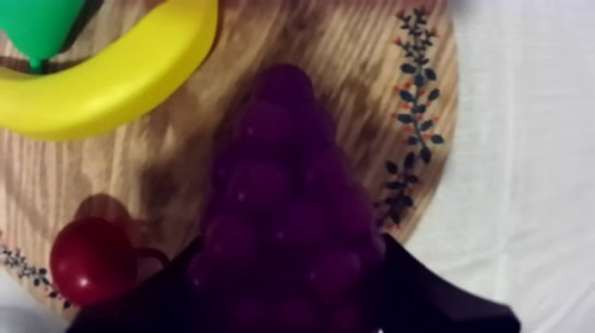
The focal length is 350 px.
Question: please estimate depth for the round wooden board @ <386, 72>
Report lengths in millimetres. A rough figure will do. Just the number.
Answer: 154

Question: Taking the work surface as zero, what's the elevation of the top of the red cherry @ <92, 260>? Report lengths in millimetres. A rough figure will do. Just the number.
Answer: 45

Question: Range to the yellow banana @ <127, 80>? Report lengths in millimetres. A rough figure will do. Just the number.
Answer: 116

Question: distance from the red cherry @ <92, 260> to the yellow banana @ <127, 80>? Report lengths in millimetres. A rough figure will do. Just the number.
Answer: 80

